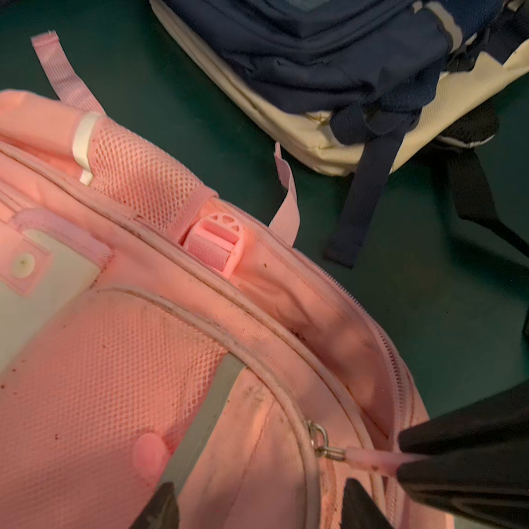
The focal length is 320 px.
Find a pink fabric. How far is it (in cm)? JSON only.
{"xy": [71, 91], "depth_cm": 27.7}
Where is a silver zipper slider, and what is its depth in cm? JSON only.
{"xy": [327, 451], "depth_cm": 12.4}
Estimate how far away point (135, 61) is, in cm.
29.4
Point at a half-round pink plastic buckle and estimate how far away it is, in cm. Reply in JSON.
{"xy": [215, 240], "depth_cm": 17.9}
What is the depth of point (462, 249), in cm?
24.4
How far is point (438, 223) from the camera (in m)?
0.251
